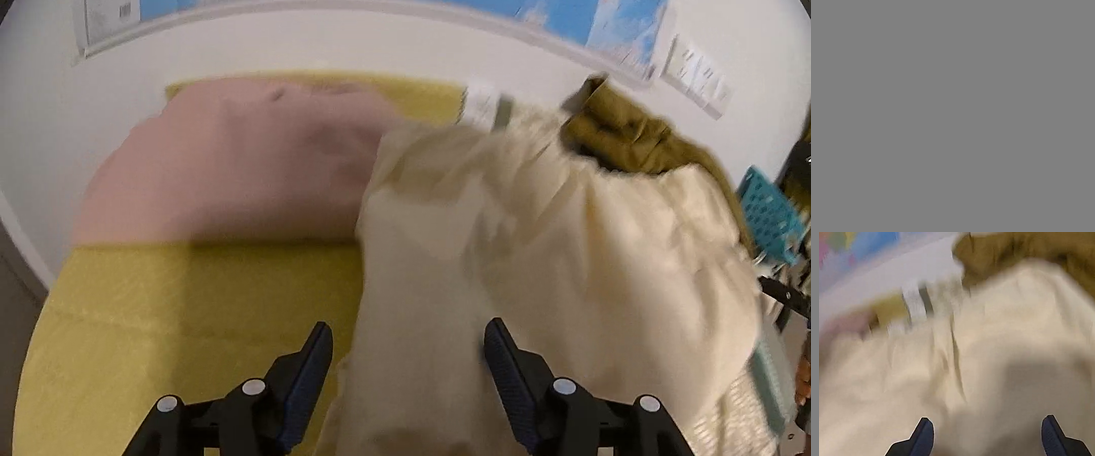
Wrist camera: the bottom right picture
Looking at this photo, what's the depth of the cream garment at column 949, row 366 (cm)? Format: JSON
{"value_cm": 22.1}
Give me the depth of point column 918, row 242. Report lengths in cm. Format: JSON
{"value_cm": 41.2}
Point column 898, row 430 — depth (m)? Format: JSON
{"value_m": 0.192}
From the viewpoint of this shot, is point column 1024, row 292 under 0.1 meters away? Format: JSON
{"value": false}
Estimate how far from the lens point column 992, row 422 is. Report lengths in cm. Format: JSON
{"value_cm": 16.2}
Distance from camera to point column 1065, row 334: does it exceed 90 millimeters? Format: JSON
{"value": true}
